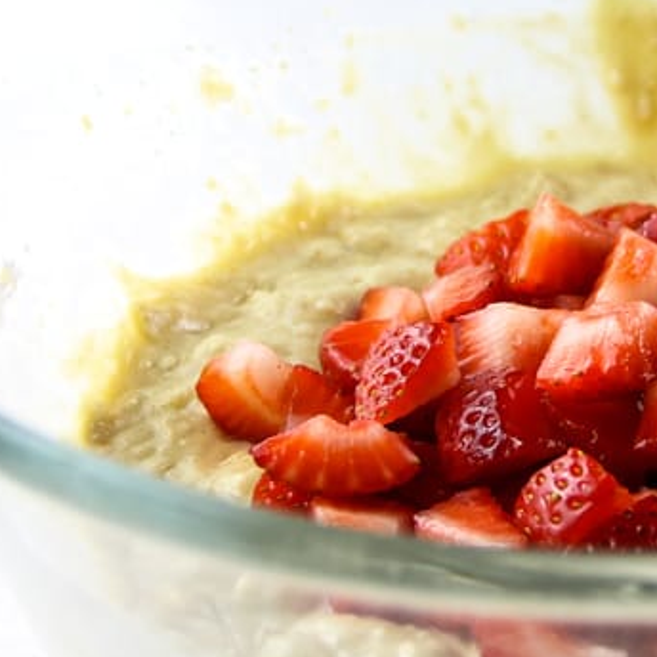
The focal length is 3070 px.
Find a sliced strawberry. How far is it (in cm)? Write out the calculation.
Pixel: (339, 457)
Endpoints: (251, 453), (421, 463)
Size in pixels = √((421 - 251)² + (463 - 453)²) = 170 px
Physical size ≈ 2.3 cm
Depth = focal length · physical size / size in pixels = 3070 · 2.3 / 170 = 41.5 cm
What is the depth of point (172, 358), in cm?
46.7
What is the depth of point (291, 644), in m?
0.365
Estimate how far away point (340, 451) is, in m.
0.408
